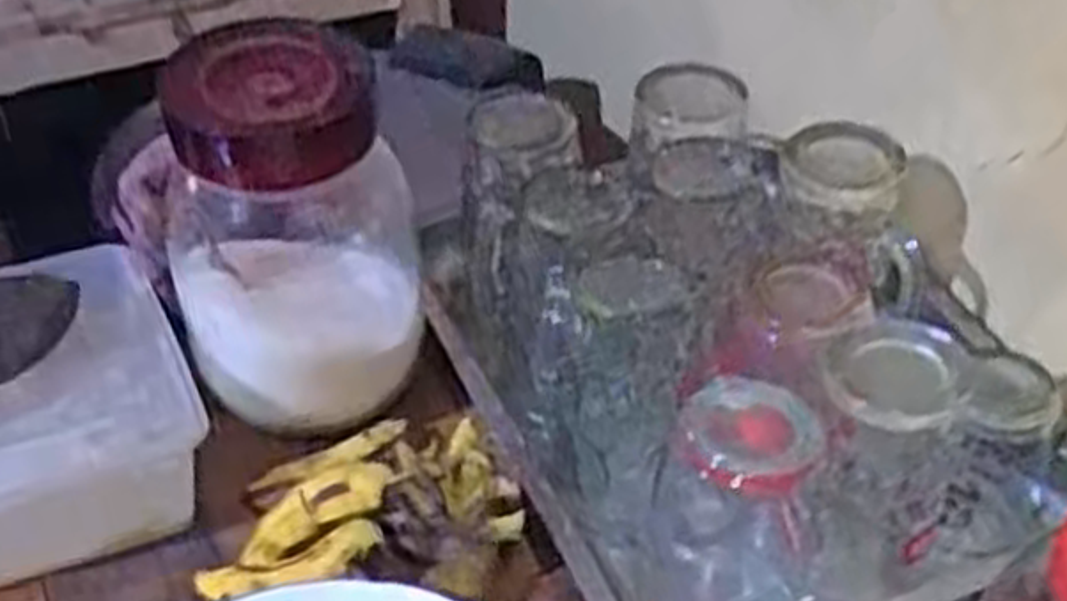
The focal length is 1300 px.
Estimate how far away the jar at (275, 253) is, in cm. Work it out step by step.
Edges: (262, 20), (317, 435)
True size: about 21.8 cm
Size in pixels = sqrt((317 - 262)^2 + (435 - 20)^2) = 419 px
Distance from the camera = focal length * true size / size in pixels = 1300 * 21.8 / 419 = 67.6 cm
